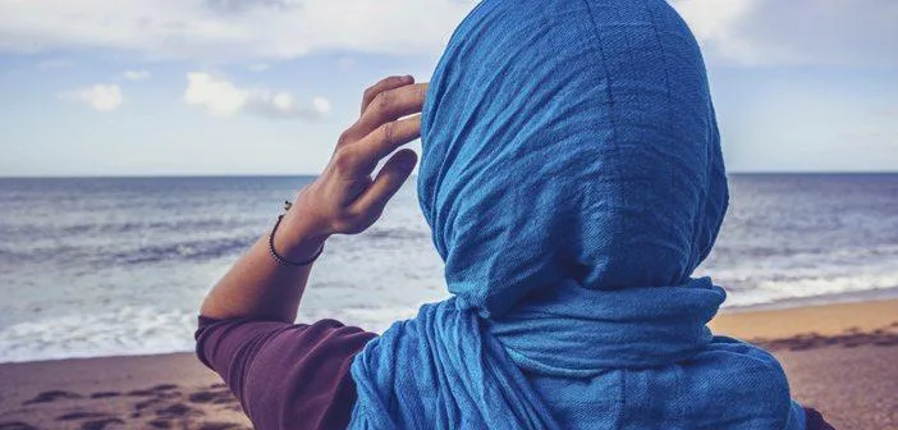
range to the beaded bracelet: 1.48 m
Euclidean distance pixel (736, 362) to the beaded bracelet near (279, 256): 0.50 m
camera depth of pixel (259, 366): 1.37 m
